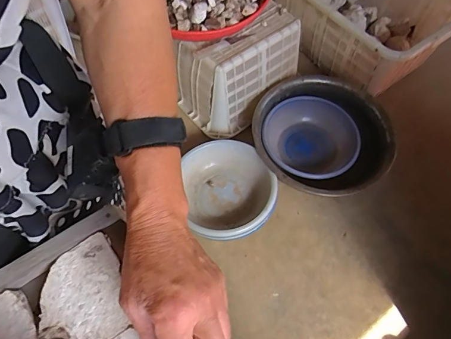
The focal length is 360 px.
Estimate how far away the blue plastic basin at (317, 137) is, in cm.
122.7
